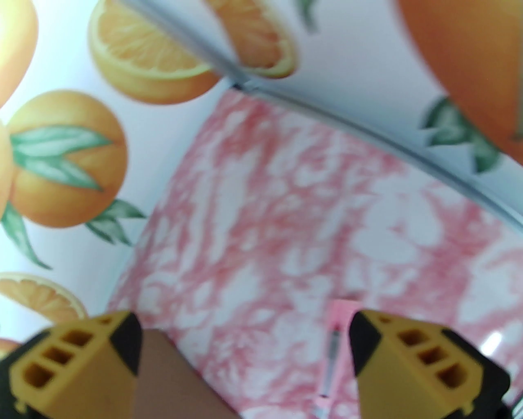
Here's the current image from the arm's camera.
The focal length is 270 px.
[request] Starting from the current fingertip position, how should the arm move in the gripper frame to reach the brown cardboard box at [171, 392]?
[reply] 106 mm to the left, 295 mm down and 78 mm forward
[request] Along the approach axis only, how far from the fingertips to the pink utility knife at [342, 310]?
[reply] 126 mm
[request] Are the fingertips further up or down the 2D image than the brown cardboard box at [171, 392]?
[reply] up
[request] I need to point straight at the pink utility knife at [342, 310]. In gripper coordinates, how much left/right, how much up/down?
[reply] 107 mm to the right and 154 mm down
